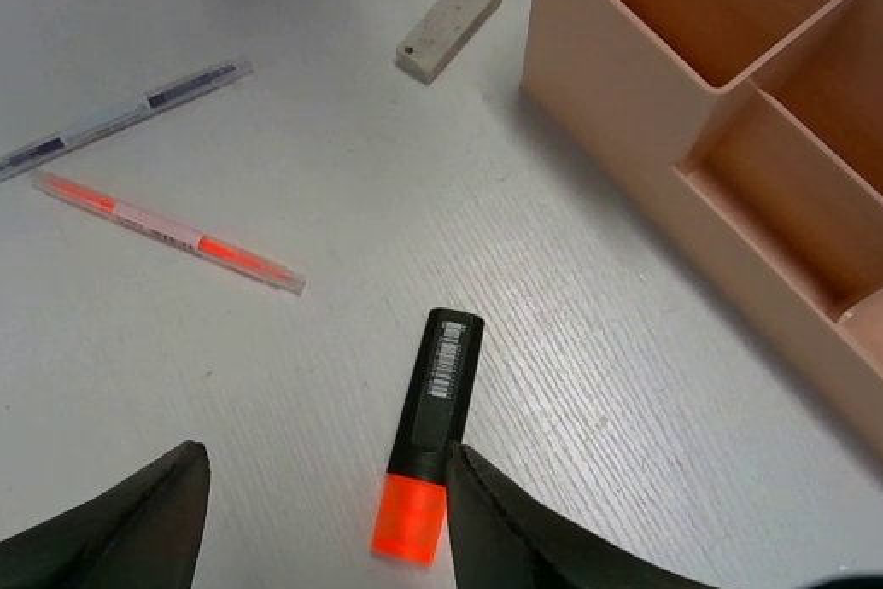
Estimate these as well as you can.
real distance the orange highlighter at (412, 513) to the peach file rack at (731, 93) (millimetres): 182
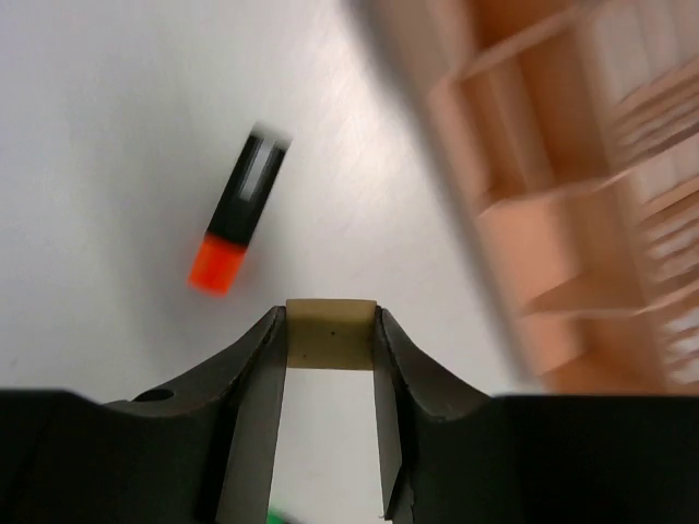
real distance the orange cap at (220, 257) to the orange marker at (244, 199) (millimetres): 40
